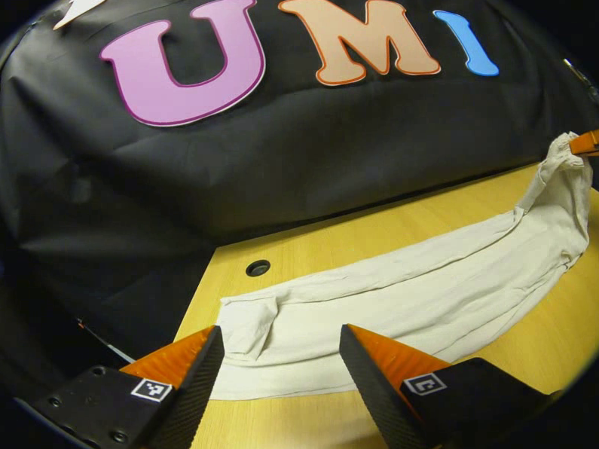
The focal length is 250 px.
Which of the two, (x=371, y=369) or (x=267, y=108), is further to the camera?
(x=267, y=108)

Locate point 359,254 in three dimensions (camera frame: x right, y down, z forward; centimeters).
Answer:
(10.6, 5.9, 41.2)

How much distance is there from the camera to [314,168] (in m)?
0.452

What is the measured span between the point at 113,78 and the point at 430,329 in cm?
67.5

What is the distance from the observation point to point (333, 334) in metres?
0.263

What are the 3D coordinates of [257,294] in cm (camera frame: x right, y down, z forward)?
(-6.7, 12.7, 36.8)

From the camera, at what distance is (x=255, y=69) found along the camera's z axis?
33.0 cm

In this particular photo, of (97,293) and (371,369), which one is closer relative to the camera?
(371,369)

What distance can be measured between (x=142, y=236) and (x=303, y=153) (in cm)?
40.3

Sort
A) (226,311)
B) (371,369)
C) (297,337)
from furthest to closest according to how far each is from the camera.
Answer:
1. (226,311)
2. (297,337)
3. (371,369)

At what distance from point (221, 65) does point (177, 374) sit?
465 mm

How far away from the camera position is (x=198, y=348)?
10.3cm

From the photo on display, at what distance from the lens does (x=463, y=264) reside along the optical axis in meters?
0.294

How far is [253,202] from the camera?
0.485 m

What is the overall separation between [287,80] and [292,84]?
1.2 centimetres

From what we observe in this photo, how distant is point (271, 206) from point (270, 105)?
0.230 metres

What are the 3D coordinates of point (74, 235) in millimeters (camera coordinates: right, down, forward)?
(-495, 27, 361)

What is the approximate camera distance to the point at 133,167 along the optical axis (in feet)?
1.254

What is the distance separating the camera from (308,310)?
1.034ft

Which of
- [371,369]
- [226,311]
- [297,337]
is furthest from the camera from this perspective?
[226,311]

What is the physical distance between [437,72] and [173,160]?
57.9cm

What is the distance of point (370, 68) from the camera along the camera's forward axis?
0.348 metres

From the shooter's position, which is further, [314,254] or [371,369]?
[314,254]
